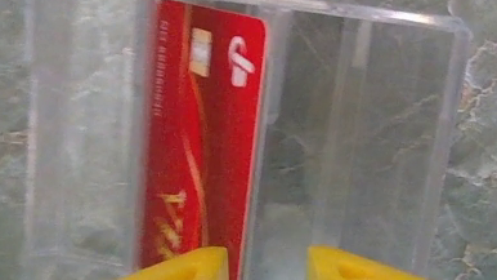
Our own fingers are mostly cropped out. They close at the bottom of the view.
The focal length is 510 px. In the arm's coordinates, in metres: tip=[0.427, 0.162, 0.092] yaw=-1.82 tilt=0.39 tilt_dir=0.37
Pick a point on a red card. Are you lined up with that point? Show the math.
Red card: at (201, 150)
Going straight down, the gripper lands at: (318, 160)
Offset right in the image ≈ -0.022 m
Offset up in the image ≈ 0.014 m
Image right, in the arm's axes = (cos(yaw), sin(yaw)) = (cos(-1.82), sin(-1.82)) = (-0.247, -0.969)
Image up, in the arm's axes = (-sin(yaw), cos(yaw)) = (0.969, -0.247)
Move = offset right × image right + offset up × image up = -0.022 × (-0.247, -0.969) + 0.014 × (0.969, -0.247) = (0.019, 0.018) m
Target = tip + move = (0.427, 0.162) + (0.019, 0.018) = (0.446, 0.180) m
Length of the move = √(0.019² + 0.018²) = 0.026 m
Lined up (within 0.02 m)? 0.026 ≥ 0.02, so no
